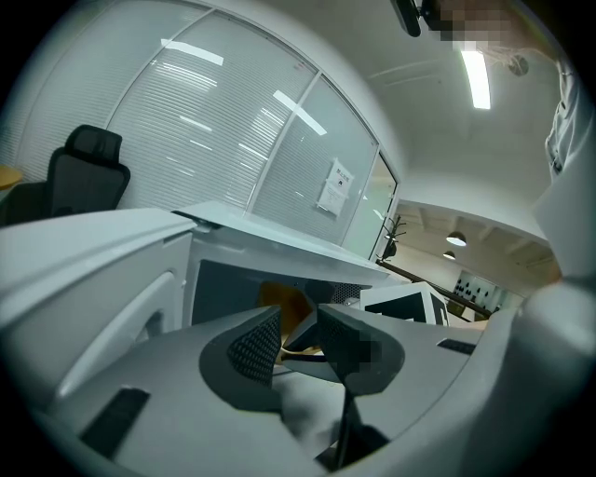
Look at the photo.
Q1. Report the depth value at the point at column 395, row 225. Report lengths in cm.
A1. 186.9 cm

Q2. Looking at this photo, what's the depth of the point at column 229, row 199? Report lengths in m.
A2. 0.808 m

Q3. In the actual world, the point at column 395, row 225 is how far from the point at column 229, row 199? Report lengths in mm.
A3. 2167 mm

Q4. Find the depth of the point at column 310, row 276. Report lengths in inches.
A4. 6.3 in

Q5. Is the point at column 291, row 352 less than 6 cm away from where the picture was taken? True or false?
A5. false

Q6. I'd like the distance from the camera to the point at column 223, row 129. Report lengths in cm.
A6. 65.1 cm

